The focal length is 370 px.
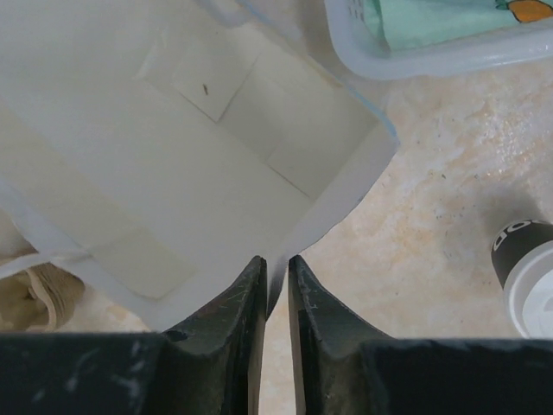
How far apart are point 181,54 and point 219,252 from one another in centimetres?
26.4

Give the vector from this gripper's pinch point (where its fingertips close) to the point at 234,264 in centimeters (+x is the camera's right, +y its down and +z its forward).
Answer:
(-2.5, 1.2, 7.4)

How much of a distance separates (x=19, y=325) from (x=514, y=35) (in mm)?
598

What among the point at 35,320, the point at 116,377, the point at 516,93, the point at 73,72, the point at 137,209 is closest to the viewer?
the point at 116,377

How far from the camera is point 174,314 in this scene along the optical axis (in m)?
0.169

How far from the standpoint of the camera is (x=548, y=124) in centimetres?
32.2

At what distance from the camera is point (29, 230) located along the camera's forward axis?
0.165m

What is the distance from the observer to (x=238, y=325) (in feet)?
0.266

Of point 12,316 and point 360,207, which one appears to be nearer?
point 360,207

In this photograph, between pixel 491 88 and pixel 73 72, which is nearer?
pixel 73 72

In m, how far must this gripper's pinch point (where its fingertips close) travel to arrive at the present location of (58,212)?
0.108

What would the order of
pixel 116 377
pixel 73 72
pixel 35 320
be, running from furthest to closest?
pixel 35 320 → pixel 73 72 → pixel 116 377

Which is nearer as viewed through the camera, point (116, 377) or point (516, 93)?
point (116, 377)

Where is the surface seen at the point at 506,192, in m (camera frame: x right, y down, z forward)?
(0.217, -0.014, 0.344)

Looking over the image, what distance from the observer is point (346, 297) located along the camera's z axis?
0.413 meters

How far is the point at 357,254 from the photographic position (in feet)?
1.306

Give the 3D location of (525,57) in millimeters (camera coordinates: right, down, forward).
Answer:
(158, -95, 230)

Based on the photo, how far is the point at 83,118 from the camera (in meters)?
0.251

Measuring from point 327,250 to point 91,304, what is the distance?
34.0 centimetres

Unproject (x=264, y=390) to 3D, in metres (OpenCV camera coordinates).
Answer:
(-0.015, 0.232, 0.473)

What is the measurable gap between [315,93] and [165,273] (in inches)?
10.03

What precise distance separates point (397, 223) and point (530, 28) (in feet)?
0.650

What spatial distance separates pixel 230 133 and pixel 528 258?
29.4 cm

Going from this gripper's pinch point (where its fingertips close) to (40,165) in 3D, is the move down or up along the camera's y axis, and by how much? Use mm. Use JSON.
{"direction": "up", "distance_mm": 43}

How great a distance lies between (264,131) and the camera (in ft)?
1.293

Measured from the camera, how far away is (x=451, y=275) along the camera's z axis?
1.233ft

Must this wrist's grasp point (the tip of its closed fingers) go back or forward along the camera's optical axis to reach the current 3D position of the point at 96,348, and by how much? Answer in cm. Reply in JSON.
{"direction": "back", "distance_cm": 11.6}
